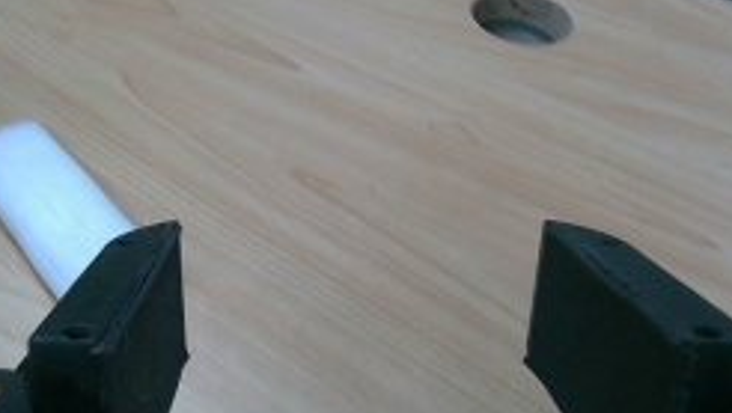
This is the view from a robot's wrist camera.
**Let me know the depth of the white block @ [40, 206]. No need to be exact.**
0.20 m

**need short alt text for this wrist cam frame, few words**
Open gripper above a wooden surface

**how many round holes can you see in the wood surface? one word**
One

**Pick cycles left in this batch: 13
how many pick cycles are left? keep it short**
13 pick cycles

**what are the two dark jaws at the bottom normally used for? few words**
Gripping and holding objects

